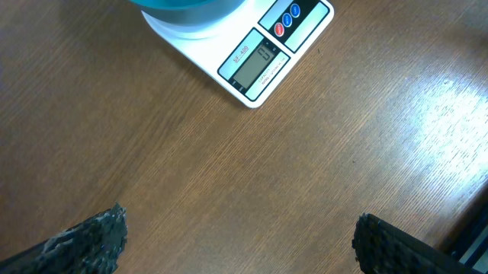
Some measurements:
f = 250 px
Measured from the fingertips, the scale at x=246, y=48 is 23.2 centimeters away.
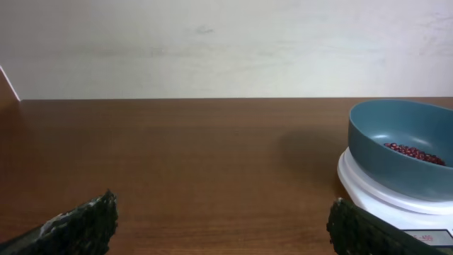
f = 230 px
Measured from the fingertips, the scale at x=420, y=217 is 29.2 centimeters away.
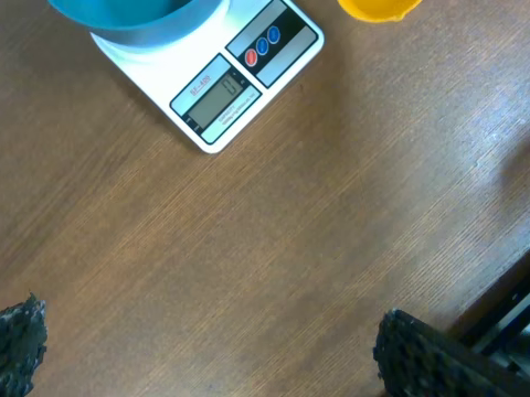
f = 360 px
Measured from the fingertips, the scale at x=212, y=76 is 27.6 centimeters away.
